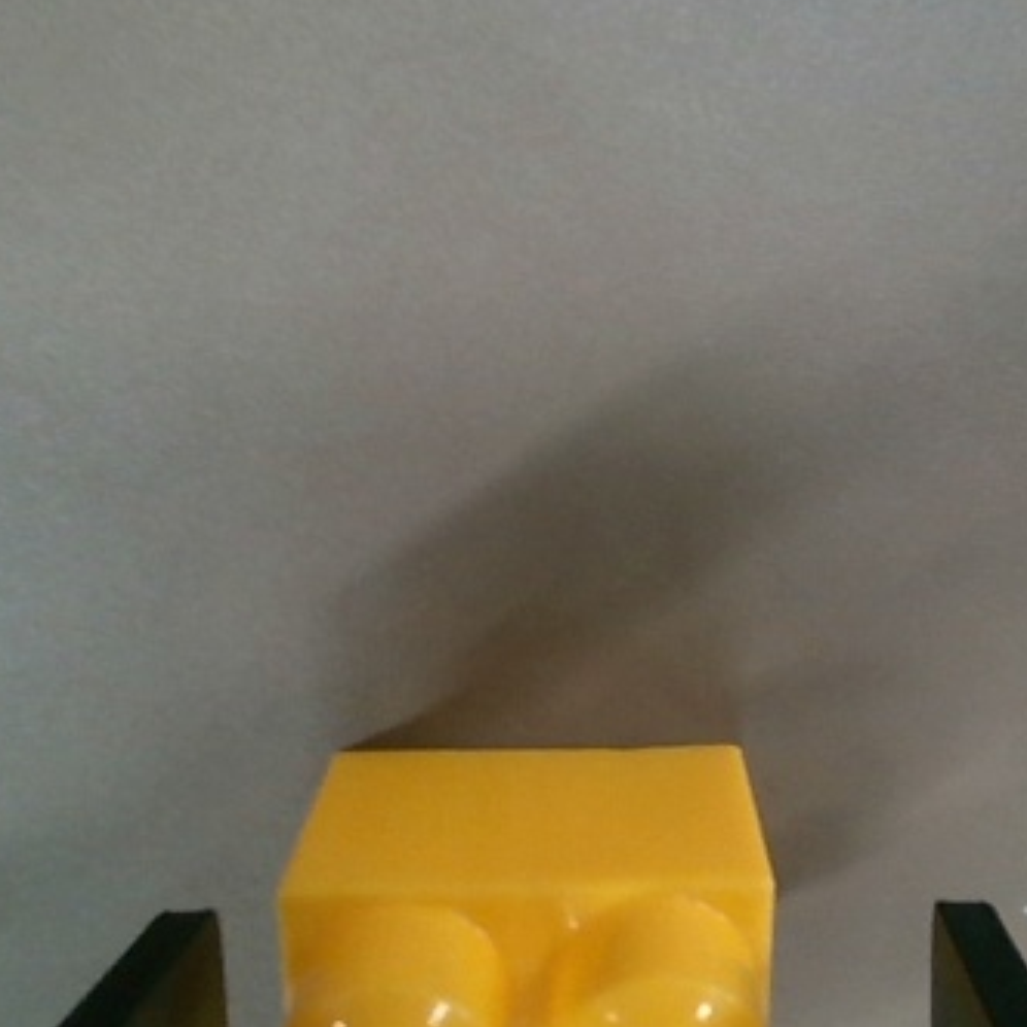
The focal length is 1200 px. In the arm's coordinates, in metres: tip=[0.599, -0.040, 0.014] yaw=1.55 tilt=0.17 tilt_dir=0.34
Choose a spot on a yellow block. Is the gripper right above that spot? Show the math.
Yellow block: pixel (527, 914)
Going straight down, the gripper lands at: (584, 930)
Gap right in the image ≈ -0.007 m
Gap up in the image ≈ 0.010 m
Image right, in the arm's axes = (cos(yaw), sin(yaw)) = (cos(1.55), sin(1.55)) = (0.021, 1.000)
Image up, in the arm's axes = (-sin(yaw), cos(yaw)) = (-1.000, 0.021)
Move = gap right × image right + gap up × image up = -0.007 × (0.021, 1.000) + 0.010 × (-1.000, 0.021) = (-0.010, -0.007) m
Target = tip + move = (0.599, -0.040) + (-0.010, -0.007) = (0.589, -0.047) m
Distance to move = √((-0.010)² + (-0.007)²) = 0.012 m
Lined up (within 0.02 m)? 0.012 < 0.02, so yes
